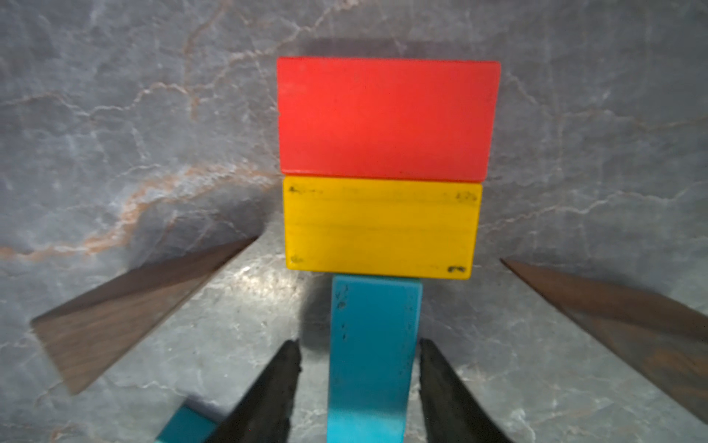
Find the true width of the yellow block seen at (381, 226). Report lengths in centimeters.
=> 2.8 centimeters
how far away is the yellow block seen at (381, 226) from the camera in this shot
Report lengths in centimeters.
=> 7.6 centimeters
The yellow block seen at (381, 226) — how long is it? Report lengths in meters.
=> 0.058 meters
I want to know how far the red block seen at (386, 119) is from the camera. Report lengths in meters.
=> 0.070 meters
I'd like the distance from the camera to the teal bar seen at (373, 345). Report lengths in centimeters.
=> 8.4 centimeters
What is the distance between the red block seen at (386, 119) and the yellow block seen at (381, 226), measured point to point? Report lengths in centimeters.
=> 2.9 centimeters
